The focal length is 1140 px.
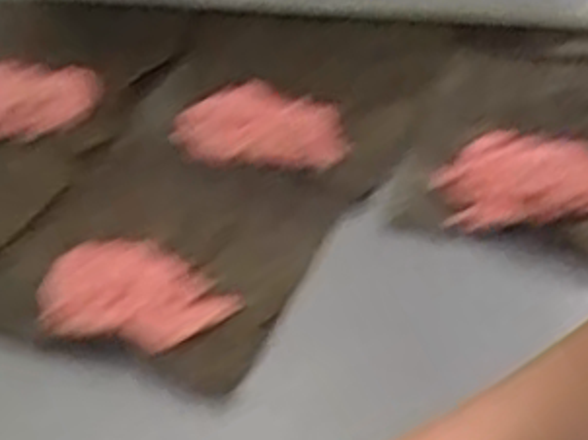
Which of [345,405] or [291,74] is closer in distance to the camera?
[345,405]

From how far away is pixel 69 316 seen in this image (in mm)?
679

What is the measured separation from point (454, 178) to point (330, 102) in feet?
0.398

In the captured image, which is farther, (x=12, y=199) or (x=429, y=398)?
(x=12, y=199)

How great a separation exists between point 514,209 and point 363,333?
0.410 feet

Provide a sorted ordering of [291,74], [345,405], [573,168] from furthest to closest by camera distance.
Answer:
[291,74] → [573,168] → [345,405]

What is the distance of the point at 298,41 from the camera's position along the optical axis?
0.845 m

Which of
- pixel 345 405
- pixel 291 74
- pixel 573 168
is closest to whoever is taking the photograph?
pixel 345 405

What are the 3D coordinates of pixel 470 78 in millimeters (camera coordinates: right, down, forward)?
(125, -100, 829)

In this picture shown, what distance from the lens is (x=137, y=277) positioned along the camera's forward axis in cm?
69.5

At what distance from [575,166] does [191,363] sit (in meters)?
0.269

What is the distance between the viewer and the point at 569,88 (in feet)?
2.680

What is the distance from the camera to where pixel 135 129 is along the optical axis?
82.1cm

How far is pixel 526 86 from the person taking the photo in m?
0.823

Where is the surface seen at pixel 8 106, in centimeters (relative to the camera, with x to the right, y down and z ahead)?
(-21.1, -8.4, 84.2)

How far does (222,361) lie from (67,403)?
0.094 metres

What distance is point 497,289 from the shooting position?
27.55 inches

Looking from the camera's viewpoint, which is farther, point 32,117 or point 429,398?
point 32,117

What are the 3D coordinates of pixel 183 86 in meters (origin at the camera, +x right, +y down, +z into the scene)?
(-0.080, -0.096, 0.829)

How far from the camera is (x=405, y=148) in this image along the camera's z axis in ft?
2.615

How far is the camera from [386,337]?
0.679 metres

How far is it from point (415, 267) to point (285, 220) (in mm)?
96

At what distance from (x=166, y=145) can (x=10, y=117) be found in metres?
0.124
